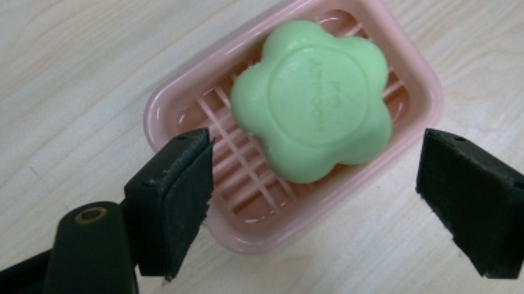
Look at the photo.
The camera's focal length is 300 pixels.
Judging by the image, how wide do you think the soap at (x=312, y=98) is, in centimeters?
I'd say 6.1 cm.
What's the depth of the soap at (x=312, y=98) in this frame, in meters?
Approximately 0.112 m.
